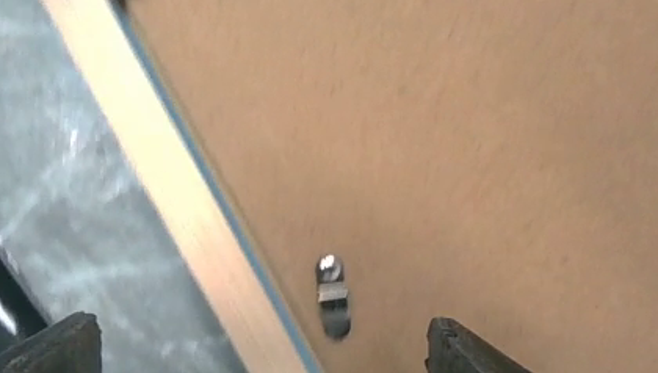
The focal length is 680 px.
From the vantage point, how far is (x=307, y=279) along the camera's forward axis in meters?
0.182

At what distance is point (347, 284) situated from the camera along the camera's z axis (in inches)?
7.19

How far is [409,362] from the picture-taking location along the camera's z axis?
18.5cm

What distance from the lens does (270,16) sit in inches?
6.92

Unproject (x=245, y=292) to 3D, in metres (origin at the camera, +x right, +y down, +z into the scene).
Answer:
(-0.022, 0.028, 0.174)

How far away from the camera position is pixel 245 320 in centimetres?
17.4

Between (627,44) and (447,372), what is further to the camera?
(627,44)

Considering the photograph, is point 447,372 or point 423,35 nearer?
point 447,372

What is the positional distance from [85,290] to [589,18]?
15.3 centimetres

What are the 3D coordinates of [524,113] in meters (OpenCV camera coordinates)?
(0.049, -0.018, 0.179)

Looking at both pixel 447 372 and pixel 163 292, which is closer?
pixel 447 372

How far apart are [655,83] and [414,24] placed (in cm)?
6.4

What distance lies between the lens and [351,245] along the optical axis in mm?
182

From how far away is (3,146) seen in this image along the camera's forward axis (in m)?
0.187

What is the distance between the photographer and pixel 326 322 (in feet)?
0.593

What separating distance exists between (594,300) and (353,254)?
6.6 cm

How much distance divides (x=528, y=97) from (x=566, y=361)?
0.072 m

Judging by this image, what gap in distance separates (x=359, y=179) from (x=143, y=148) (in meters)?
0.056

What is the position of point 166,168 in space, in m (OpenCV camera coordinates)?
(-0.041, -0.004, 0.170)

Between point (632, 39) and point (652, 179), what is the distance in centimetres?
3.6

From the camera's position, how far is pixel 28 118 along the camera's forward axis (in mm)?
186
